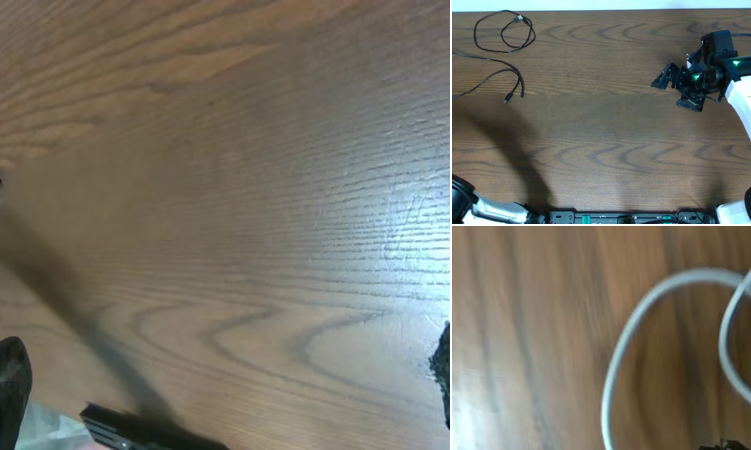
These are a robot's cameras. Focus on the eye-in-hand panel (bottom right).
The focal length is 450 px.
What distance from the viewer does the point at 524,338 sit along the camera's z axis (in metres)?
0.195

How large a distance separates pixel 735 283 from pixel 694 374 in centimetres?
4.3

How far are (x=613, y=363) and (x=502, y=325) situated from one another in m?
0.051

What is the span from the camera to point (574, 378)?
0.196 m

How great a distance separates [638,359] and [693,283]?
1.62 inches

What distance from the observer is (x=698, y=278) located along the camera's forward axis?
0.649 ft

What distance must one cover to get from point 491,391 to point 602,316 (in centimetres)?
5.8

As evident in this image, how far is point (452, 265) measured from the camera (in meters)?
0.194

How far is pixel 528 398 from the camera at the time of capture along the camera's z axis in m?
0.195

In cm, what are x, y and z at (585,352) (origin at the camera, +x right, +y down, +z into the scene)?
(-0.7, 0.6, 19.6)

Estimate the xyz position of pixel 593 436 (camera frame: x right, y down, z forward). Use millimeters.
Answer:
(-4, 42, 195)

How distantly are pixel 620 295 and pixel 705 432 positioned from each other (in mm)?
69

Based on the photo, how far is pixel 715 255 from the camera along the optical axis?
7.81 inches

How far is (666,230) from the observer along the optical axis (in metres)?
0.198

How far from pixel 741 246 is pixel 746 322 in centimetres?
3.3

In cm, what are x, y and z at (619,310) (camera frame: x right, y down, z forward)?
(0.7, -1.2, 19.7)

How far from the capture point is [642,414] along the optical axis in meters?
0.196

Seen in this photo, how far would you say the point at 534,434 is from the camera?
0.638ft
